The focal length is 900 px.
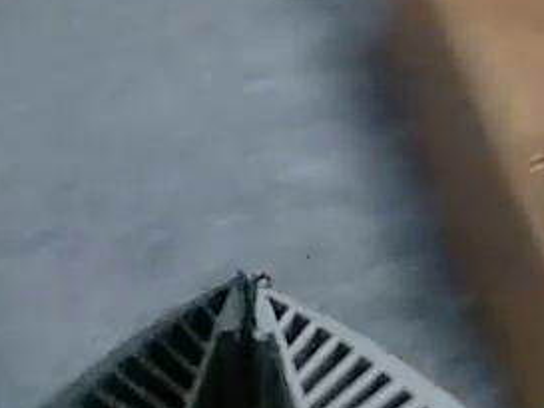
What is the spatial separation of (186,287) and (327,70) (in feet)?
0.324

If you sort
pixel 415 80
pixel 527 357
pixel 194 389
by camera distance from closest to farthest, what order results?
pixel 194 389, pixel 527 357, pixel 415 80

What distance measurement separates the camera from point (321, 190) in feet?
0.908

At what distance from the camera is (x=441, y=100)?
272 millimetres

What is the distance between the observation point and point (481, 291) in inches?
10.07

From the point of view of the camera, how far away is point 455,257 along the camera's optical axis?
0.268 meters

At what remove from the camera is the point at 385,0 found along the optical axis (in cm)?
33.2

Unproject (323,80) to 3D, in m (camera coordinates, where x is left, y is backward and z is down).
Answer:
(-0.018, -0.304, -0.042)

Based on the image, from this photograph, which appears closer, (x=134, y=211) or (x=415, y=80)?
(x=134, y=211)

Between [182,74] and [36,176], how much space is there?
6.1 centimetres

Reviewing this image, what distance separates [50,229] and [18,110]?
1.80 inches

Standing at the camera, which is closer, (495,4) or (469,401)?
(469,401)

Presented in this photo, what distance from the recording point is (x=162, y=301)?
248 mm

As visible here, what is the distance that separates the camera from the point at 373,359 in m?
0.110

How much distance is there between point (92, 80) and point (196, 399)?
0.200 m

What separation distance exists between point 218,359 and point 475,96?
0.504ft

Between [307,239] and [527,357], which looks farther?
[307,239]

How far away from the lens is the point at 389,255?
266 mm

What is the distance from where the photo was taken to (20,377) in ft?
0.758

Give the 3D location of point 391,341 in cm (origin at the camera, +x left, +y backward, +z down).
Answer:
(-3.3, -25.0, 3.8)

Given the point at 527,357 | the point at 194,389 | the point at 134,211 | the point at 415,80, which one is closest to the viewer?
the point at 194,389

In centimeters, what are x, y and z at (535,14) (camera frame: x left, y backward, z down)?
(-9.7, -32.5, -7.0)

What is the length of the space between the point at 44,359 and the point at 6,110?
8.5 cm
